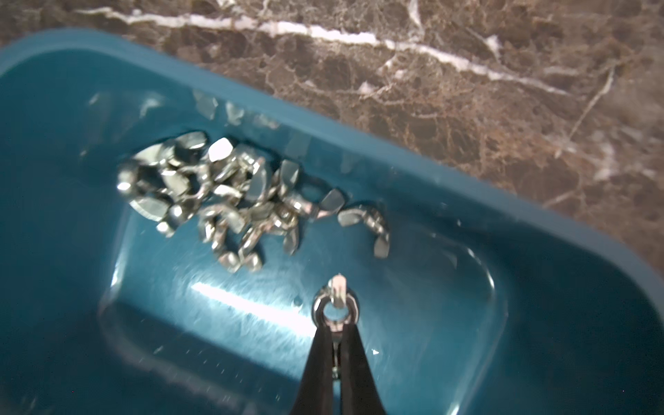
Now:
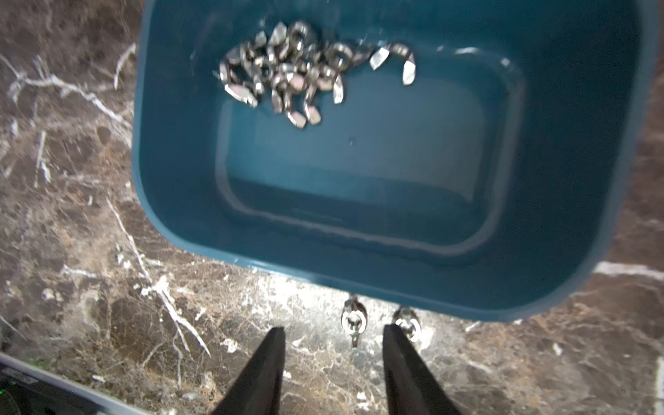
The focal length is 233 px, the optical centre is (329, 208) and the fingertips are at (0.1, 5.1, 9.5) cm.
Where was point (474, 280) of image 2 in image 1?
out of view
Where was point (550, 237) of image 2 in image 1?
out of view
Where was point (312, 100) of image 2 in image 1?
[253, 245]
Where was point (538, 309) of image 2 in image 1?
out of view
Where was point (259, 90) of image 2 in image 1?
[179, 217]
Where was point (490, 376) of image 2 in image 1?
out of view
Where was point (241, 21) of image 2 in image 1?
[164, 115]
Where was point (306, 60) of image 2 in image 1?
[253, 193]
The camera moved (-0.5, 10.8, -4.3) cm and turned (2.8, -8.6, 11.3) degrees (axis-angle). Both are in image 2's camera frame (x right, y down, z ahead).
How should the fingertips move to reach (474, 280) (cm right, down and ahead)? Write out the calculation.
Match in image 1: out of view, so can't triangulate
Estimated depth ≈ 13.8 cm
Right of the camera ≈ 8.6 cm
Down from the camera ≈ 4.0 cm
From the fingertips = (right, down, depth) - fingertips = (8.6, 4.0, 13.8) - (0.1, 5.1, 9.5) = (8.5, -1.1, 4.3) cm
If I closed now, would that point be between the fingertips? no
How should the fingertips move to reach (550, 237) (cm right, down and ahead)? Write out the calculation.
Match in image 1: out of view, so can't triangulate
Estimated depth ≈ 11.9 cm
Right of the camera = (x - centre x) × depth / focal length = (550 - 329) × 11.9 / 233 = 11.3 cm
Down from the camera = (y - centre y) × depth / focal length = (237 - 208) × 11.9 / 233 = 1.5 cm
From the fingertips = (right, down, depth) - fingertips = (11.3, 1.5, 11.9) - (0.1, 5.1, 9.5) = (11.2, -3.6, 2.4) cm
If I closed now, would that point be between the fingertips? no
